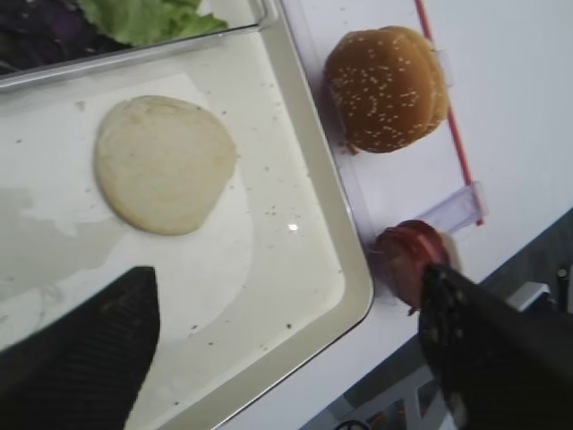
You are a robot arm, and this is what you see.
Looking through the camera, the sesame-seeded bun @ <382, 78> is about 29.2 centimeters away.
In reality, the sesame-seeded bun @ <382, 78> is 7.0 centimeters wide.
